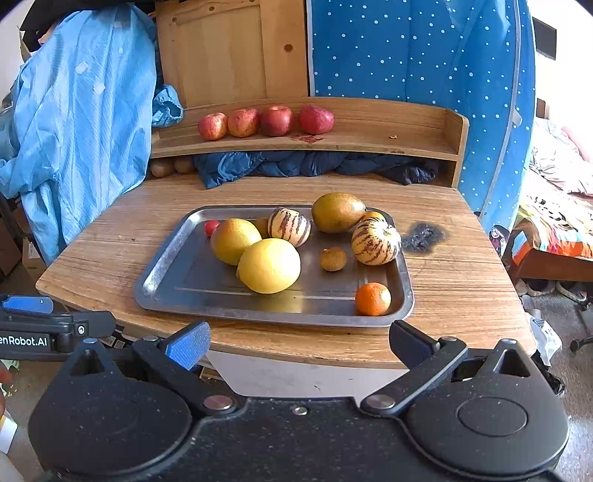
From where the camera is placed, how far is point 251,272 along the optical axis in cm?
26.5

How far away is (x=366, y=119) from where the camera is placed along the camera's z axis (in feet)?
1.677

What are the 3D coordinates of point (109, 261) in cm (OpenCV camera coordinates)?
(-28.4, 0.9, 34.6)

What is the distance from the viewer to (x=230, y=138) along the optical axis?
1.711 feet

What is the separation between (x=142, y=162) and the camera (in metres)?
0.525

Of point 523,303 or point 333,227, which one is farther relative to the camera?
point 523,303

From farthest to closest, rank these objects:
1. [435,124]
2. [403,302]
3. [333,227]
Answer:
[435,124] → [333,227] → [403,302]

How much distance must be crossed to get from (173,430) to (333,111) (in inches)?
22.99

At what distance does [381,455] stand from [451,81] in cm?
62.1

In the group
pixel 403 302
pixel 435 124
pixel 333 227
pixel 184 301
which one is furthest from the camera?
pixel 435 124

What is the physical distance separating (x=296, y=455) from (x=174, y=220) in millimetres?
440

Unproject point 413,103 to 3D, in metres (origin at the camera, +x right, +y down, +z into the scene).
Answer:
(0.239, -0.320, 0.482)

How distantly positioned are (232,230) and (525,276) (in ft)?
4.363

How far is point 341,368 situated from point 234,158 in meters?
0.424

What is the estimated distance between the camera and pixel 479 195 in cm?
54.0

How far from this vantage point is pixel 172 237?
360mm

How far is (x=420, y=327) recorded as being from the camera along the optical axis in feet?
0.798

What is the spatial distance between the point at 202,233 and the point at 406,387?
36.7 centimetres

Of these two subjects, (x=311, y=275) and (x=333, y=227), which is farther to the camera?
(x=333, y=227)

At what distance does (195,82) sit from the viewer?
1.715 ft

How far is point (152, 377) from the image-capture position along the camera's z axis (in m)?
0.068

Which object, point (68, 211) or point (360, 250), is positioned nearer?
point (360, 250)

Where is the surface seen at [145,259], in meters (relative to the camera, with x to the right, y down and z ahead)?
(-0.215, 0.005, 0.345)
